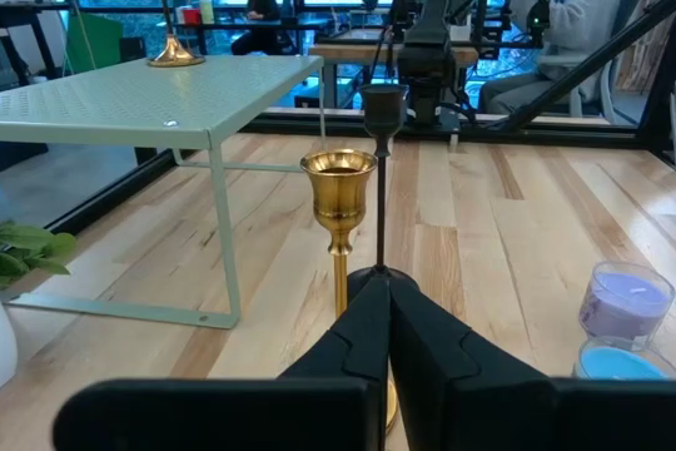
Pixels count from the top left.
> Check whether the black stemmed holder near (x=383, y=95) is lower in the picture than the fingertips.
No.
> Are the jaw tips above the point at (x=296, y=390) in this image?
Yes.
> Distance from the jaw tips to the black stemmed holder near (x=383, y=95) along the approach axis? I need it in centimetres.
17.2
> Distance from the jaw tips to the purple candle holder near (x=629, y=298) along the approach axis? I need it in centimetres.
15.8
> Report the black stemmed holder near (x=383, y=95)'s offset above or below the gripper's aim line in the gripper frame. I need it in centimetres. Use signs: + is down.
-4.8
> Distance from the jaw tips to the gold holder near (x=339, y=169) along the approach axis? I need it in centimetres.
8.5
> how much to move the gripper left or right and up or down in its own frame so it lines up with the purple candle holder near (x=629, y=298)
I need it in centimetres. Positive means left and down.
[-18.8, 9.0]
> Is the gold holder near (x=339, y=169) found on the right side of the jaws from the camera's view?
No.
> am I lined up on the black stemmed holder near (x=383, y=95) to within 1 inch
No.
